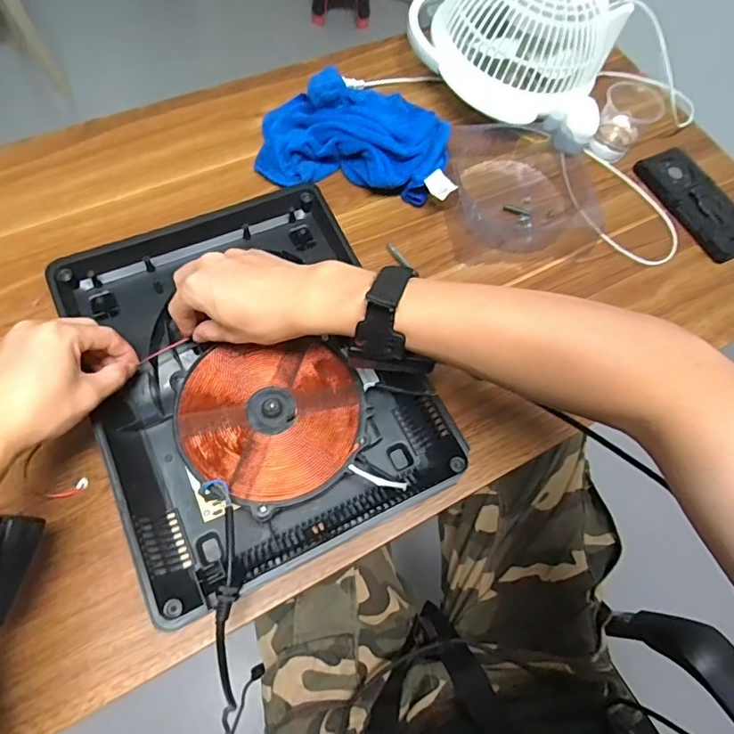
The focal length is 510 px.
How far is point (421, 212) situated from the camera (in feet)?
2.022

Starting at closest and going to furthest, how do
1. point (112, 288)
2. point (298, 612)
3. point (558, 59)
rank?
point (112, 288), point (298, 612), point (558, 59)

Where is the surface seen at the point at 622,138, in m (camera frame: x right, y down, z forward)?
(0.341, -0.306, 0.688)

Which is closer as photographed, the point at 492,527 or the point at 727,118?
the point at 492,527

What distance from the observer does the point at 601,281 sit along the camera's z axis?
25.25 inches

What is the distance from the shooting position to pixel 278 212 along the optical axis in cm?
55.4

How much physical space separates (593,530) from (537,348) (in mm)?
367

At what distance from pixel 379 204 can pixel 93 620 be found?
0.508 meters

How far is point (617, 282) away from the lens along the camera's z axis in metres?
0.627

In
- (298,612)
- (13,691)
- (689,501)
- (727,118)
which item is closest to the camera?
(689,501)

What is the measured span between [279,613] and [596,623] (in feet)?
1.190

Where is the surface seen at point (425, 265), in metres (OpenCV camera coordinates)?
(0.066, -0.114, 0.582)

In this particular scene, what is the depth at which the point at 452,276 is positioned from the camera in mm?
588

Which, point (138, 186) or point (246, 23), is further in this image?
point (246, 23)

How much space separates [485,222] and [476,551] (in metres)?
0.390

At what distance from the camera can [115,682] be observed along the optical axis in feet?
1.314

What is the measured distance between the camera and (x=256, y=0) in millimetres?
2213

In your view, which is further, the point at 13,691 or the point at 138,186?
the point at 138,186

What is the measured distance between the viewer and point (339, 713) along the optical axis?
20.27 inches

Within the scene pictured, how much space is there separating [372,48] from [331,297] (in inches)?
23.43

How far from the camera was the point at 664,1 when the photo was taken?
3.433 feet

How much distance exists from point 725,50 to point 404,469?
3.092 feet

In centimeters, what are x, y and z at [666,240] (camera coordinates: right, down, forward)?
(37.2, -15.7, 63.7)
